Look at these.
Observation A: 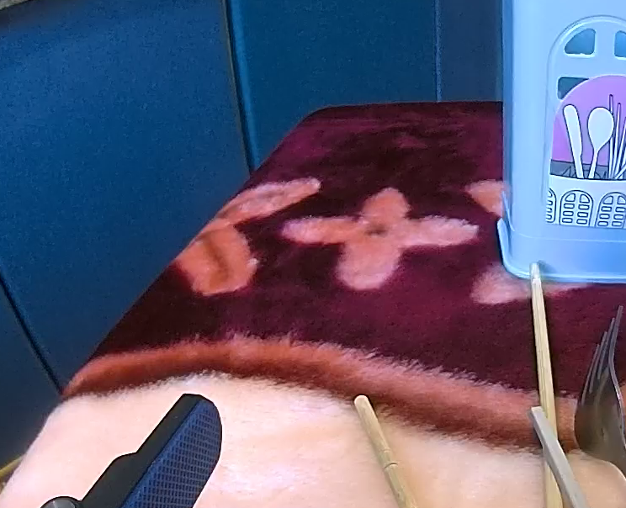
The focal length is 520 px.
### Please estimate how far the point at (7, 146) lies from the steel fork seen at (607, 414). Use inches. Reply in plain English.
Roughly 22.6 inches in a straight line.

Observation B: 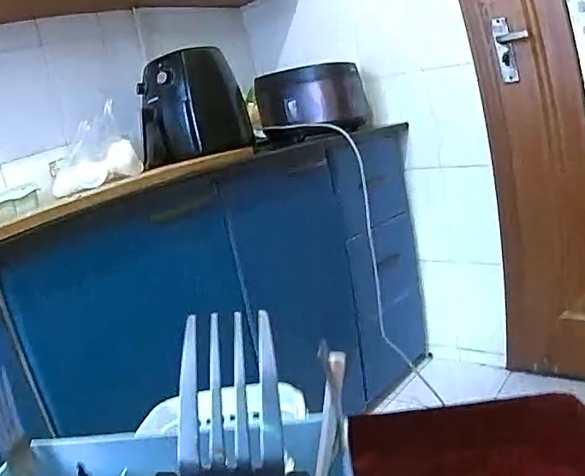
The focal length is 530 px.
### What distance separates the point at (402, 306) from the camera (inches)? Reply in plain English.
Approximately 62.3 inches.

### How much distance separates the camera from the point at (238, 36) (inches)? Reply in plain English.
Maybe 70.6 inches.

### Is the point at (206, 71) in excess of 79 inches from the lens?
No.

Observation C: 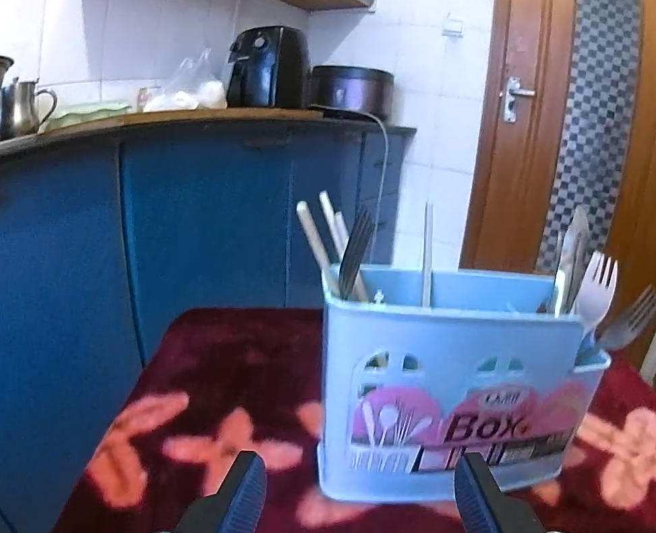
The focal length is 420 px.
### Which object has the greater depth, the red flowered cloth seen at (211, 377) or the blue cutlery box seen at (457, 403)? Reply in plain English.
I'd go with the red flowered cloth.

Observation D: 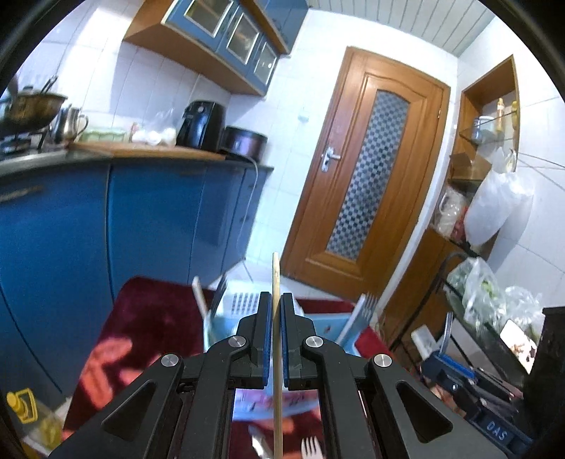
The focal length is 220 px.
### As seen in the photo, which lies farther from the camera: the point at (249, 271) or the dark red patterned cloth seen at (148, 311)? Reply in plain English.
The point at (249, 271), I'd say.

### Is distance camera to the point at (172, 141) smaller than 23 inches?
No.

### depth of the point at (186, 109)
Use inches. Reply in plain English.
That's 36.6 inches.

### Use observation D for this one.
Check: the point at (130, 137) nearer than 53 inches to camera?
Yes.

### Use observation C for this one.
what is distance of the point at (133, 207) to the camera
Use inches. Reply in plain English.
24.8 inches from the camera.

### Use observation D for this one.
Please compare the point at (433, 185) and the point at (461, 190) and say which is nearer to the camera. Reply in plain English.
The point at (461, 190) is nearer.

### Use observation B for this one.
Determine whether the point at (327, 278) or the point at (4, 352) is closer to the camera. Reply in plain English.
The point at (4, 352) sits closer.

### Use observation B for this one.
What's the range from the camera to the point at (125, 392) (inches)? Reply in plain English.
It's roughly 33.1 inches from the lens.

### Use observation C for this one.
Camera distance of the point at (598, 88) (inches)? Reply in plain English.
It's roughly 46.3 inches from the lens.

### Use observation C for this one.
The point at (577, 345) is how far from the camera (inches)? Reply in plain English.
The camera is 8.2 inches from the point at (577, 345).

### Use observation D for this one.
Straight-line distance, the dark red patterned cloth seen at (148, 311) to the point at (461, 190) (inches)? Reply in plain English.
It's about 61.5 inches.

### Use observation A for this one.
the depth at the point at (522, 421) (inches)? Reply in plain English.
5.8 inches from the camera.

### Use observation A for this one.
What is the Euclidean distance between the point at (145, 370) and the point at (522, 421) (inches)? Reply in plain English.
Just about 5.5 inches.

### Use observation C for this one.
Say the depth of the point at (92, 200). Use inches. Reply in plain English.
Maybe 21.9 inches.

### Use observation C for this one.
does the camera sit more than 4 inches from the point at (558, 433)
Yes.

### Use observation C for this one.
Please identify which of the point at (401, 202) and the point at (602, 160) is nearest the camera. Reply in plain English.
Pretty sure it's the point at (602, 160).

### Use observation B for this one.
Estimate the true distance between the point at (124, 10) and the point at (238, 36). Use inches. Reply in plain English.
It comes to 18.3 inches.

